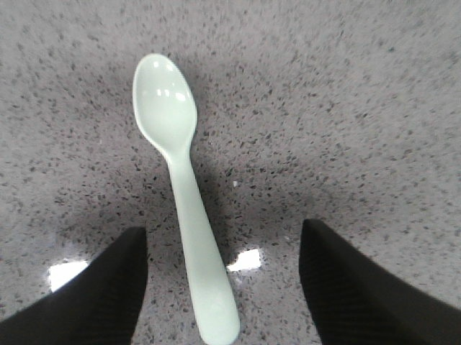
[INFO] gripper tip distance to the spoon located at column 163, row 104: 113 millimeters
